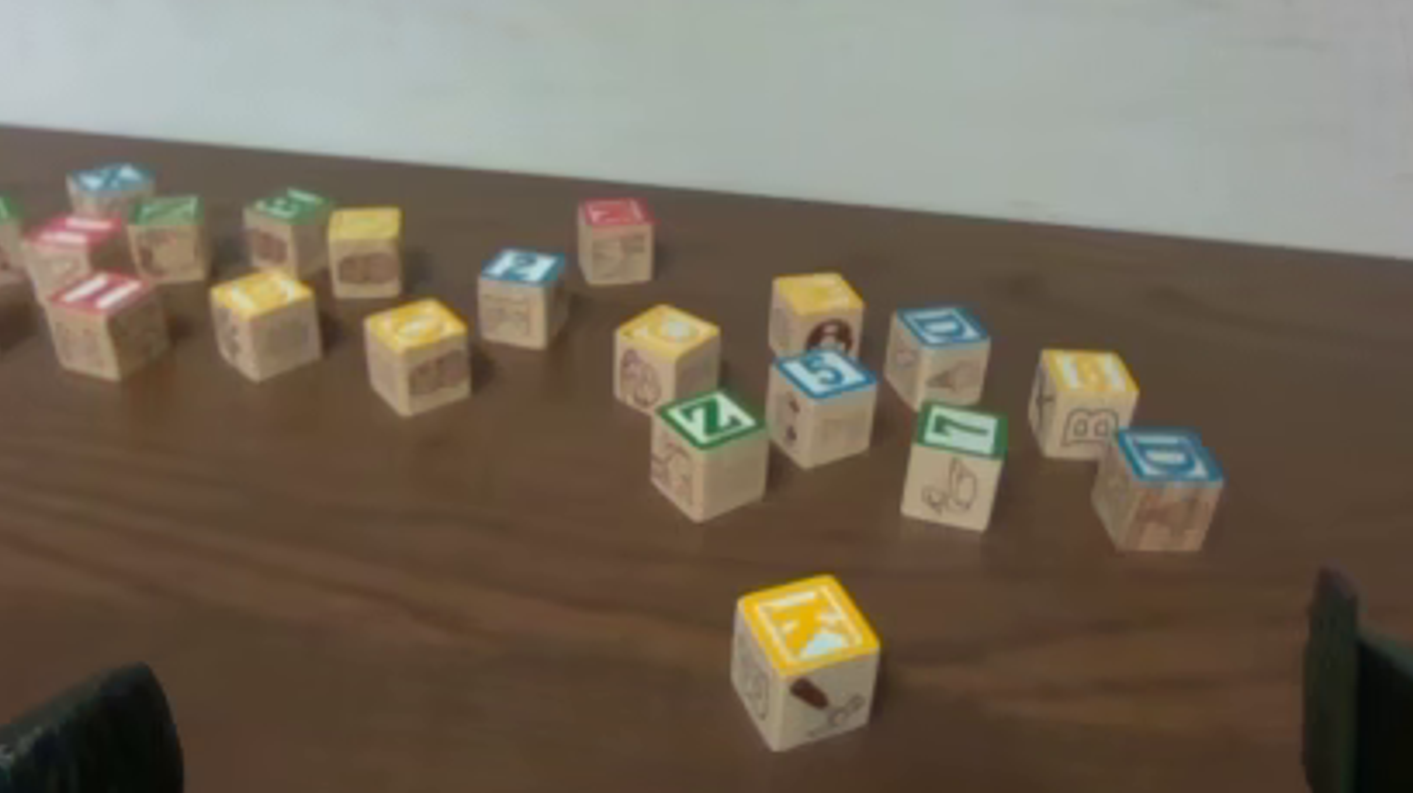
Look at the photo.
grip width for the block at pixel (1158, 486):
4.0 cm
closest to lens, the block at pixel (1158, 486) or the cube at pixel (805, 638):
The cube
